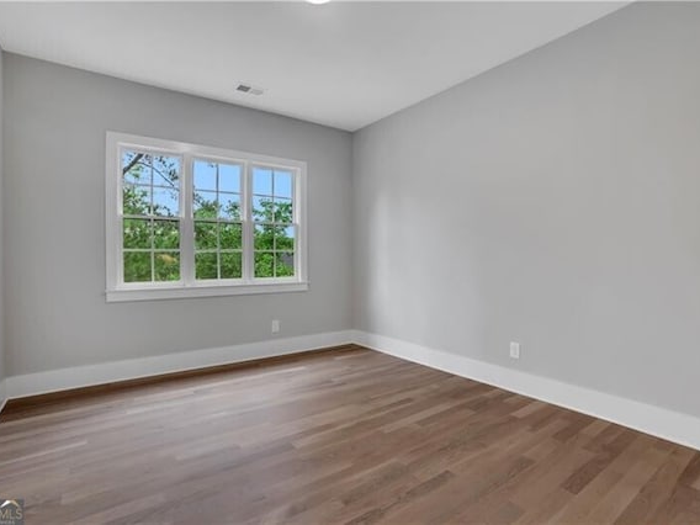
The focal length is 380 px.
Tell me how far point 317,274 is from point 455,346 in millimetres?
1848

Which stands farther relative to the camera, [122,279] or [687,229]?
[122,279]

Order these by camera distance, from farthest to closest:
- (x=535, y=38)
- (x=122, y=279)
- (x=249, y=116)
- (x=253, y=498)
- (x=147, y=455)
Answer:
1. (x=249, y=116)
2. (x=122, y=279)
3. (x=535, y=38)
4. (x=147, y=455)
5. (x=253, y=498)

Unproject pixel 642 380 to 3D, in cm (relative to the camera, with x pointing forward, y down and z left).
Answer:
(252, 76, -190)

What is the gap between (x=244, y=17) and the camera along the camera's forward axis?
8.46ft

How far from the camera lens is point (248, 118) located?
4.13 metres

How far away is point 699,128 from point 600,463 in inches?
78.8

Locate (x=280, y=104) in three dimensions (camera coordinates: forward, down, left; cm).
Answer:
(402, -167, 74)

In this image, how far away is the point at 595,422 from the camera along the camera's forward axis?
2613 millimetres

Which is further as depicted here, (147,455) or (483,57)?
(483,57)

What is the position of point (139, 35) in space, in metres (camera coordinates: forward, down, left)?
(2.75, -1.66, 1.54)

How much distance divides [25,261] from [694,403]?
15.7 ft

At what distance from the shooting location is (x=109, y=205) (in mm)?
3355

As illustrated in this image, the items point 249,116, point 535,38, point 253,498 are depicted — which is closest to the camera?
point 253,498

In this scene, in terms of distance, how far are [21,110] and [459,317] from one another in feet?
13.5

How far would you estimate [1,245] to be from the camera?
2.87 m

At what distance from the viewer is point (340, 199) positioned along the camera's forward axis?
489 centimetres

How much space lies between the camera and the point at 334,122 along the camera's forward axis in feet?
15.1

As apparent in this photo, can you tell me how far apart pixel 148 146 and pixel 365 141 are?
2.46 meters

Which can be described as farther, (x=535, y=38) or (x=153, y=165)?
(x=153, y=165)

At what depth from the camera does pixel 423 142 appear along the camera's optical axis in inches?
159

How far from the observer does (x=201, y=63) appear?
124 inches

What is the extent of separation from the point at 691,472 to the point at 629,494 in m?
0.51
